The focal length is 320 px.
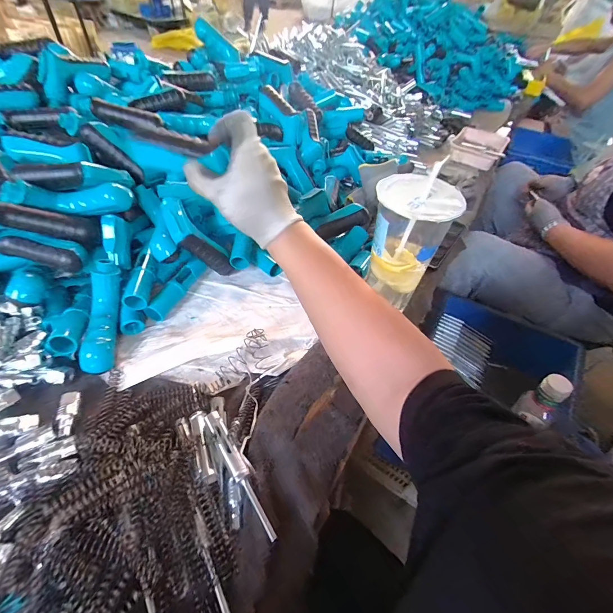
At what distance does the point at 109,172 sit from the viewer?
0.47 m

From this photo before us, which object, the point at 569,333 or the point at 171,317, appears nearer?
the point at 171,317

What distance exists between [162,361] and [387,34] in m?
2.00

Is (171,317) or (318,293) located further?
(171,317)

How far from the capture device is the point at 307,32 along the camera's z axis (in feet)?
3.34

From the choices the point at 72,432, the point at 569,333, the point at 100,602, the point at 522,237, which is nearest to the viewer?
the point at 100,602

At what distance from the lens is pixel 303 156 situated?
685 mm

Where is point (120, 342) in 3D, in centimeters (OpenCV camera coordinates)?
(-25.7, 5.0, 44.3)

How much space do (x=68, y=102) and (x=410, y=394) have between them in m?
0.76

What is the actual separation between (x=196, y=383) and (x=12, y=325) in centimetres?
27.2

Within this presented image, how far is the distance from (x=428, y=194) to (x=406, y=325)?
14.1 centimetres

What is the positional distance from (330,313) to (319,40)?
3.593 feet

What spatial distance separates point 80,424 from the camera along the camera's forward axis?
355 mm

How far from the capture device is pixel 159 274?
0.51m

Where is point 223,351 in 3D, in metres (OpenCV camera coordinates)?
(-0.111, 0.060, 0.432)

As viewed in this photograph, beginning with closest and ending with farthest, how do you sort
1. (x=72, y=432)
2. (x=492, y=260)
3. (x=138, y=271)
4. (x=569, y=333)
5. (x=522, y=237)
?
1. (x=72, y=432)
2. (x=138, y=271)
3. (x=492, y=260)
4. (x=569, y=333)
5. (x=522, y=237)

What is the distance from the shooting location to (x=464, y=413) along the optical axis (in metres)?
0.26

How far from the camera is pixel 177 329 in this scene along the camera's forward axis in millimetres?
456

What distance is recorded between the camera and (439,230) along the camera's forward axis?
36.1cm

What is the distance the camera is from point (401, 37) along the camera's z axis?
165.6 cm

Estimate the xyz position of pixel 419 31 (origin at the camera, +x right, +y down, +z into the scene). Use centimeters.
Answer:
(63.7, -155.6, 181.7)

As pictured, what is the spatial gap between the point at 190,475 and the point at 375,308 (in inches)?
9.61

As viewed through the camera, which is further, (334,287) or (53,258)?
(53,258)
